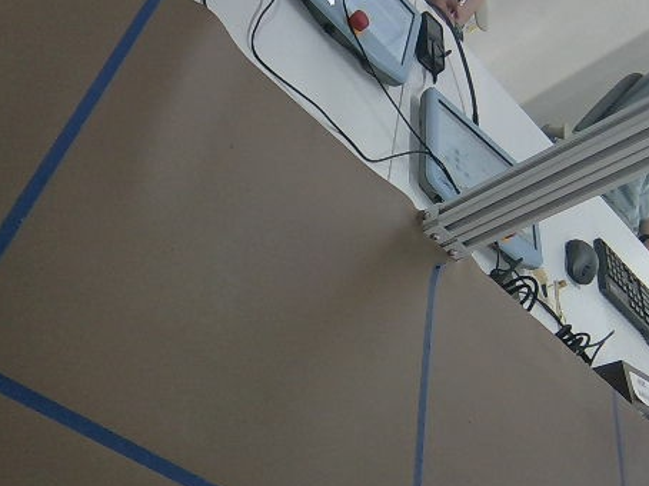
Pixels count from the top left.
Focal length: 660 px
Which is farther from the spot the photo was taken from, the surface at (x=538, y=17) or the surface at (x=482, y=156)?
The surface at (x=538, y=17).

For my depth test, please say which of the surface at (x=546, y=270) and the surface at (x=33, y=460) is the farther object.
The surface at (x=546, y=270).

I want to know how far the surface at (x=90, y=430) is from the camera.
393 mm.

How far from the camera would you say the surface at (x=416, y=373) is?
649 mm.

